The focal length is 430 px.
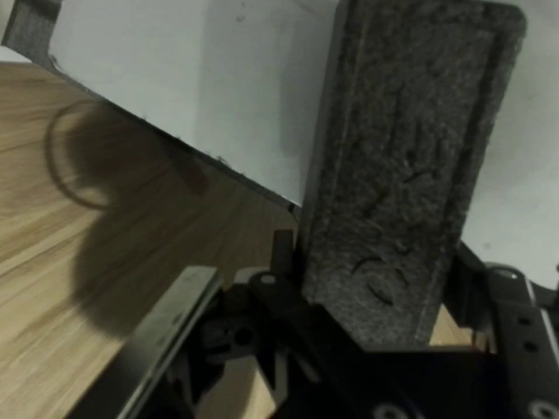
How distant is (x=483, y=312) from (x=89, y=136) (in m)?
0.95

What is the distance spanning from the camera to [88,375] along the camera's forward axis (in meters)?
0.42

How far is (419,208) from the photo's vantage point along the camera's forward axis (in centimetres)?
13.7

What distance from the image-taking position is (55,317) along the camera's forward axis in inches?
18.08

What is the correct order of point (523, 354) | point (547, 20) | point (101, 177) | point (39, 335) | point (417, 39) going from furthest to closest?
point (101, 177) → point (39, 335) → point (547, 20) → point (417, 39) → point (523, 354)

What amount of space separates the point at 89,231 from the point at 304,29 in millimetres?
546

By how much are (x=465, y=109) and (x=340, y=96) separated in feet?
0.12

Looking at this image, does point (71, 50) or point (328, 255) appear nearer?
point (328, 255)

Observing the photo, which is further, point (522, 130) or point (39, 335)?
point (39, 335)

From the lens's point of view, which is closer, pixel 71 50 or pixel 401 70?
pixel 401 70

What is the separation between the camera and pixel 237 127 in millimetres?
185

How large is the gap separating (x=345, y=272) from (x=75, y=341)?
394 millimetres

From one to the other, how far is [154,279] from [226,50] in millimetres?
482

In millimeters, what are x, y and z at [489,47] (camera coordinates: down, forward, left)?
(-46, 119, -59)

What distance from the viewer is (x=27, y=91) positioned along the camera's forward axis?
3.186 ft

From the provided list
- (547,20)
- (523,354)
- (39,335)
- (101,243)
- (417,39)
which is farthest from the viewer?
(101,243)

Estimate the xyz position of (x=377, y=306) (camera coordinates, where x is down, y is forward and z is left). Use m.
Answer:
(0.034, 0.148, -0.034)

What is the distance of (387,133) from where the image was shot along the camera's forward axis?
131 millimetres

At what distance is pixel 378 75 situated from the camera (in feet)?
0.41

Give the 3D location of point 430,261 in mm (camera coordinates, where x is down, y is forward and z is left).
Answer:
(17, 141, -50)

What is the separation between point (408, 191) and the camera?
136 millimetres

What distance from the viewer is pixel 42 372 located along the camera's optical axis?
1.304 feet

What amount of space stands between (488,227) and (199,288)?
130 millimetres
